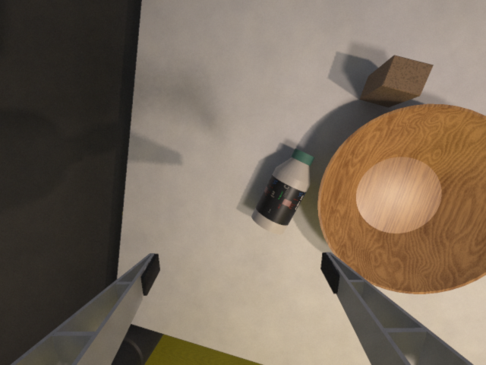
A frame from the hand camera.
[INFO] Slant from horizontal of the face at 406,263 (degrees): 40 degrees
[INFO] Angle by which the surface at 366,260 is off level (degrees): 42 degrees
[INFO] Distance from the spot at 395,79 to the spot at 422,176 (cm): 15.1 cm
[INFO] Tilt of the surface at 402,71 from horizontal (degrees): 0 degrees
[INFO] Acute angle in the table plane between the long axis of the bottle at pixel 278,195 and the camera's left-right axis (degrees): 64 degrees
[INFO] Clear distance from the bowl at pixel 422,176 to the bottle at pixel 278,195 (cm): 2.0 cm
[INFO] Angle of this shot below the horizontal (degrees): 77 degrees
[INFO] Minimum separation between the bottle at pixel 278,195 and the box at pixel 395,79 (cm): 10.1 cm
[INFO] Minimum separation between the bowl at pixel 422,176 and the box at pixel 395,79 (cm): 0.7 cm
